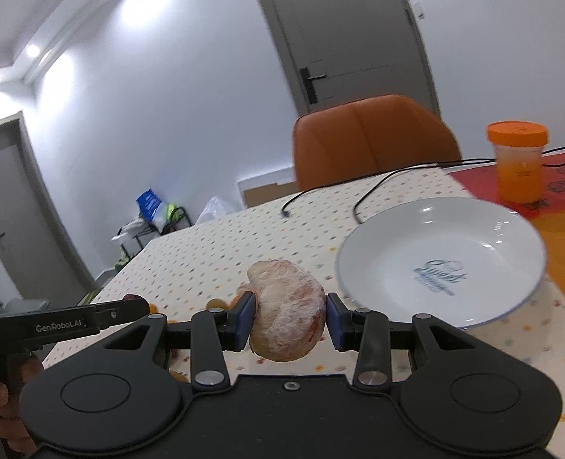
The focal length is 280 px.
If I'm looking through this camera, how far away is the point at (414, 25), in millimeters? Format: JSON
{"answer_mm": 1207}
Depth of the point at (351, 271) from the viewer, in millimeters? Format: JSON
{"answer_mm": 256}
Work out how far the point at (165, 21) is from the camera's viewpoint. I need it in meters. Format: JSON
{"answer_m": 1.389}
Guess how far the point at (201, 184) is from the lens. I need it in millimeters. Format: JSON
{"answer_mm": 1902}
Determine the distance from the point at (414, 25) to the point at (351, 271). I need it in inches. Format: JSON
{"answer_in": 69.0}
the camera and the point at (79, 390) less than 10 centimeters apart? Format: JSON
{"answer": true}
